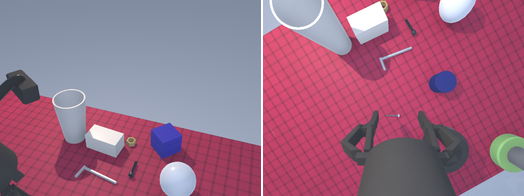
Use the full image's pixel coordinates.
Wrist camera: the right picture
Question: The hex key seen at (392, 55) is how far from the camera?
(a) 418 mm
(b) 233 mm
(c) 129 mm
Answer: (b) 233 mm

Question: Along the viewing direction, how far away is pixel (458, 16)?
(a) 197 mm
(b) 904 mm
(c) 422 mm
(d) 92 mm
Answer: (a) 197 mm

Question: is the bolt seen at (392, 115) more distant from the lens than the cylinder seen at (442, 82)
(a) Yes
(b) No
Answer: (a) Yes

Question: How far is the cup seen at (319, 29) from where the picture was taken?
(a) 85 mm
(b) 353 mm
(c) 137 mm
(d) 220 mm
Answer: (c) 137 mm

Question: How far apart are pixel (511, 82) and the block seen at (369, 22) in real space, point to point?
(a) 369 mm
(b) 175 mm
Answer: (a) 369 mm

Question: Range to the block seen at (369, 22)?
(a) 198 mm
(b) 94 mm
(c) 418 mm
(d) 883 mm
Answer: (a) 198 mm

